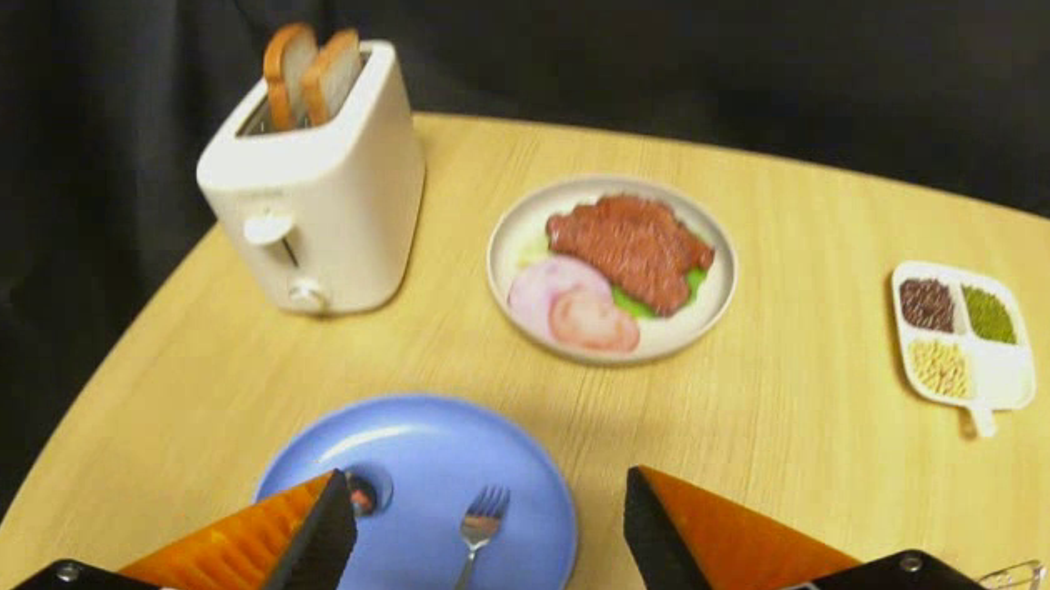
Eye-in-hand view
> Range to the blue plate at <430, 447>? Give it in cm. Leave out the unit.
34
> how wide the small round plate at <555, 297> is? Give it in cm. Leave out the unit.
21
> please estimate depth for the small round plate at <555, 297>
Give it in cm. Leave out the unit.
42
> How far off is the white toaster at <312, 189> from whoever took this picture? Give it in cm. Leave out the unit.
33
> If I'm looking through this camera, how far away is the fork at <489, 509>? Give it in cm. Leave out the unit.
30
